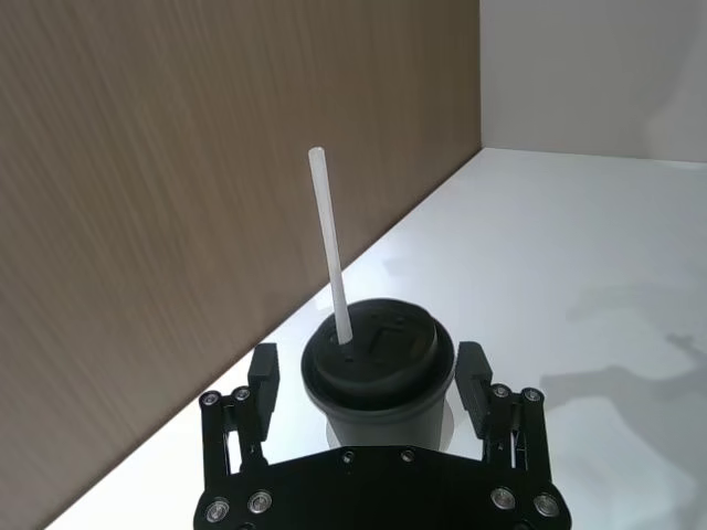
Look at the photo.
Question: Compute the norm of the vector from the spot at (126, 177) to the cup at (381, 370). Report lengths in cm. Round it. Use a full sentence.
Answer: The Euclidean distance from the spot at (126, 177) to the cup at (381, 370) measures 22cm.

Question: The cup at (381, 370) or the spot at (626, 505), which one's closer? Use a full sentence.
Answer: Of the spot at (626, 505) and the cup at (381, 370), the one in front from the camera's view is the cup at (381, 370).

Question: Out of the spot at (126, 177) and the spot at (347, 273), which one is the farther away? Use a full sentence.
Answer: Depth comparison of the spot at (126, 177) and the spot at (347, 273): the farther is the spot at (347, 273).

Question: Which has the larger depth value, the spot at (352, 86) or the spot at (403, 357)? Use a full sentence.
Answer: Comparing how far the spot at (352, 86) and the spot at (403, 357) are from the camera, the farther is the spot at (352, 86).

